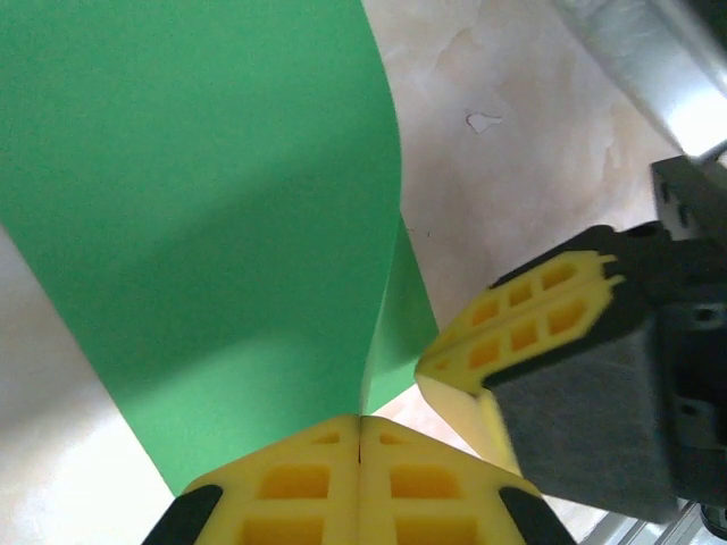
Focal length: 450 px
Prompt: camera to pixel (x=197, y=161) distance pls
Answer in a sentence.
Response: Pixel (x=197, y=161) sits 11.5 cm from the camera.

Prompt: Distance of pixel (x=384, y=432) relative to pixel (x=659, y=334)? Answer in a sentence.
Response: Pixel (x=384, y=432) lies at a distance from pixel (x=659, y=334) of about 5.9 cm.

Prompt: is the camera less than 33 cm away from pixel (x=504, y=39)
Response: yes

